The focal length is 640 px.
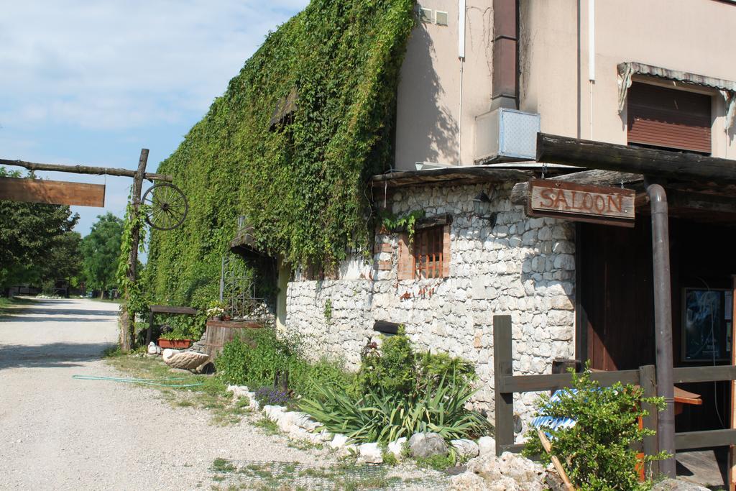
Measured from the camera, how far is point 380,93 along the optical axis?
1088 cm

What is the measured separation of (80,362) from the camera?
1567 centimetres

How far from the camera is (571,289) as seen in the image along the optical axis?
766cm

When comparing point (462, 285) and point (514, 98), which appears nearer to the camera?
point (462, 285)

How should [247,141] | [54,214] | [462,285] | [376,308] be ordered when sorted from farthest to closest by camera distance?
[54,214] → [247,141] → [376,308] → [462,285]

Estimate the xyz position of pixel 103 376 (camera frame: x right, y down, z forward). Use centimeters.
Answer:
(-556, 275, 1352)

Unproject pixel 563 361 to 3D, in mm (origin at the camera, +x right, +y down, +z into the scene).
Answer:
(2280, 1356, 7500)

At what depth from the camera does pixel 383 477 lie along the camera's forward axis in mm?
6590

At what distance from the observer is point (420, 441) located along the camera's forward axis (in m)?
7.26

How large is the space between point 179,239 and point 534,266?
17.7 m

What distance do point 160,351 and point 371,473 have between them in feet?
38.6

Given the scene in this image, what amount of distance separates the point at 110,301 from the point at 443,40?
73.1 meters

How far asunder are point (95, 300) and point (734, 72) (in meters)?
76.5

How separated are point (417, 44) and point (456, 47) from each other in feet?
2.61

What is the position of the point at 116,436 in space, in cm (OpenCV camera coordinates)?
(-328, 249, 841)

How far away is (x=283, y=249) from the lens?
14641 millimetres

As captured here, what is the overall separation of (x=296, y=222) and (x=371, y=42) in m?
4.07

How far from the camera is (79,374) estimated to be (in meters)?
13.6

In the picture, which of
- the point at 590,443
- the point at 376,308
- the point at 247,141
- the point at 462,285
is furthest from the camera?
the point at 247,141

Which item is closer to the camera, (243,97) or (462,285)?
(462,285)

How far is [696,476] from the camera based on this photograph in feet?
23.1

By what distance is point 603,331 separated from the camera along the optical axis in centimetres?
770

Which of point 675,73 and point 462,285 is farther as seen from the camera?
point 675,73
